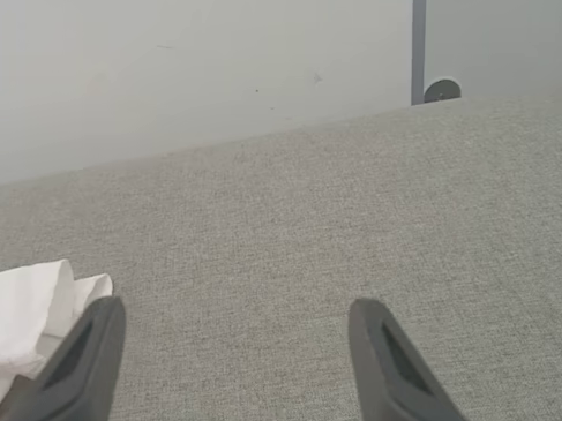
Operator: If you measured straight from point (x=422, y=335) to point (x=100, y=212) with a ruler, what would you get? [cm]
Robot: 21.6 cm
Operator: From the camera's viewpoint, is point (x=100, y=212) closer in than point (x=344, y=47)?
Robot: yes
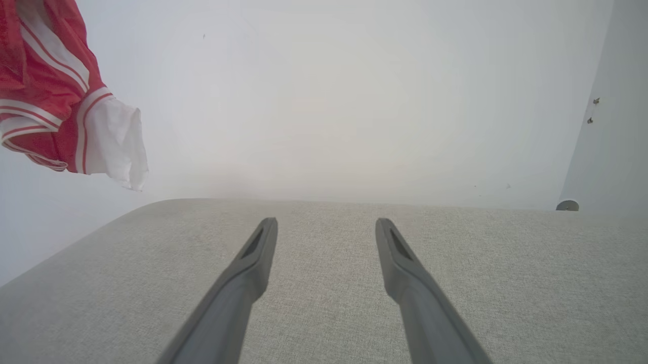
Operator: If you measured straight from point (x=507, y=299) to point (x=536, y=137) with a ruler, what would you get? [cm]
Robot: 40.2 cm
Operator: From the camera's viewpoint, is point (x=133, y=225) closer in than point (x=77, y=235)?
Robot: yes
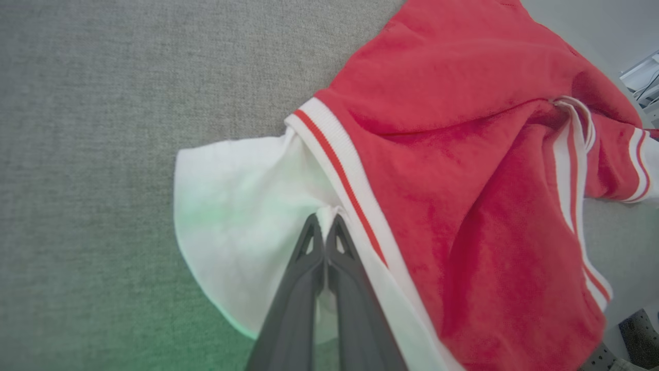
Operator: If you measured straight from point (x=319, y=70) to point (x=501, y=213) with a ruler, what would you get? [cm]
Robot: 13.3 cm
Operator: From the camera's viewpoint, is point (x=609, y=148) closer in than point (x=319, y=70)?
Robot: no
